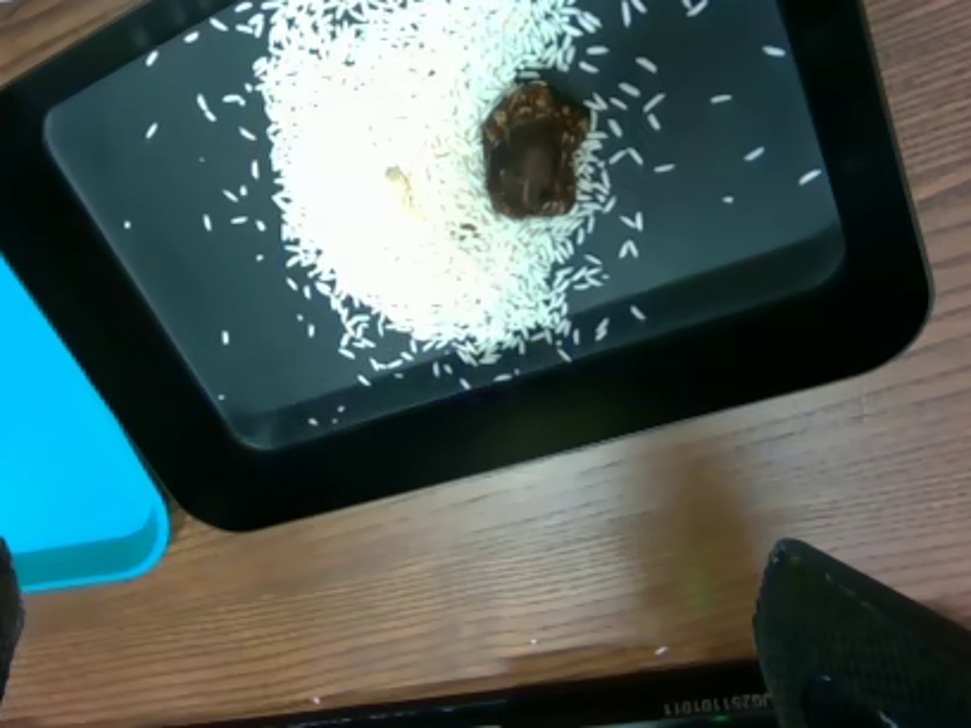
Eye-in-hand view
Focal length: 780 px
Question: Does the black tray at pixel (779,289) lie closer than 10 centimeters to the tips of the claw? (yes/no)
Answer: no

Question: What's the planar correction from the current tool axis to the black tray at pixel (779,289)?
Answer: right 13.4 centimeters, down 3.6 centimeters

